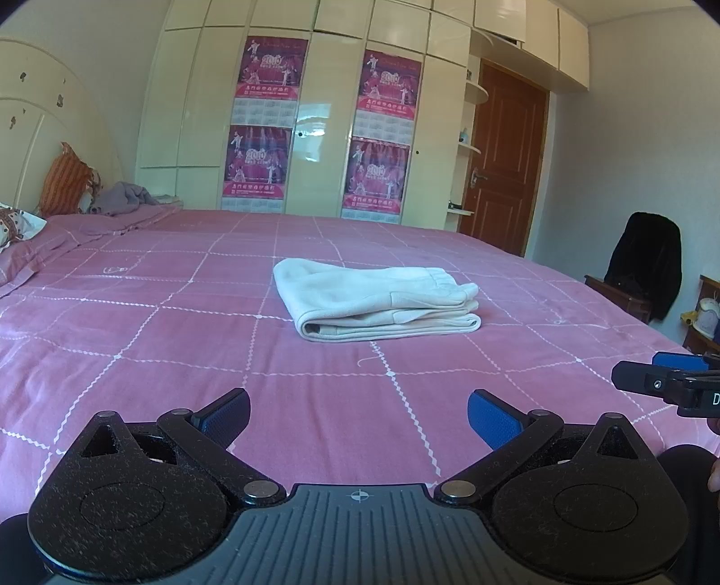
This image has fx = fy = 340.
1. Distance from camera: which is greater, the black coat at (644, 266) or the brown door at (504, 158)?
The brown door
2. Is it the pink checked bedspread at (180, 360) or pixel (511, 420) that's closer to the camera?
Pixel (511, 420)
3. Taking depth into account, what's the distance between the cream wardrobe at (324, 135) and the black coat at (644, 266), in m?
Roughly 2.25m
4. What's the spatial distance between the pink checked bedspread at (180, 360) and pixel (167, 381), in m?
Roughly 0.05m
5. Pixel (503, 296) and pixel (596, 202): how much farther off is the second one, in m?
Roughly 1.39m
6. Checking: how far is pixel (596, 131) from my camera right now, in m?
Roughly 2.07m
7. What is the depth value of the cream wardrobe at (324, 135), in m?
Roughly 1.83m
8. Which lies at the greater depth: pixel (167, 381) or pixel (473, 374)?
Pixel (473, 374)
